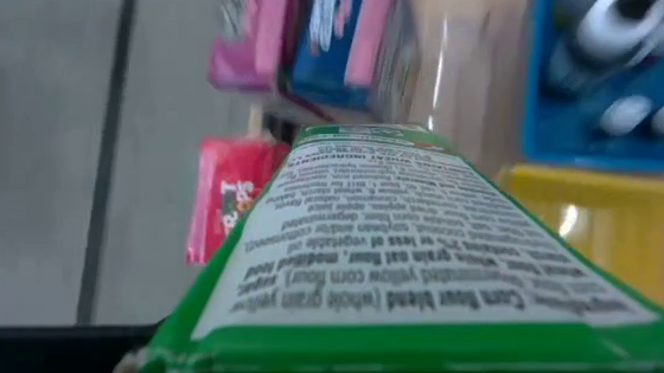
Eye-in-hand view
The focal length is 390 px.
- between point (1, 75) and point (170, 271) which is further from camera
= point (1, 75)
- What is the depth value of point (566, 46)? Measure in centimetres. Digits only.
= 20
- Need the farther of point (149, 4) and point (292, 79) from the camera.
= point (149, 4)
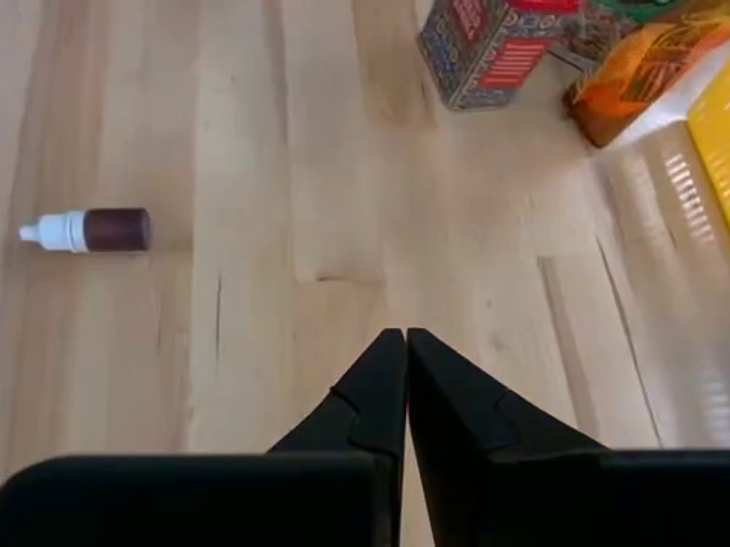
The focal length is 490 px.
- between point (102, 342) and point (710, 423) which is further from camera
= point (710, 423)
- What is the depth value of point (618, 392)? Measure in centimetres. Digits only.
= 25
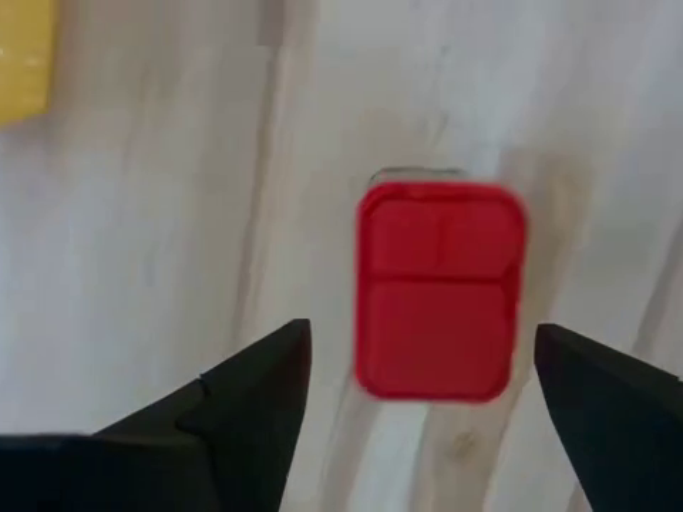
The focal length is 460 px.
- between point (457, 317) and point (123, 309) which is further from camera
= point (123, 309)
- What is the depth value of point (362, 251)? Measure in centimetres. Digits only.
= 13
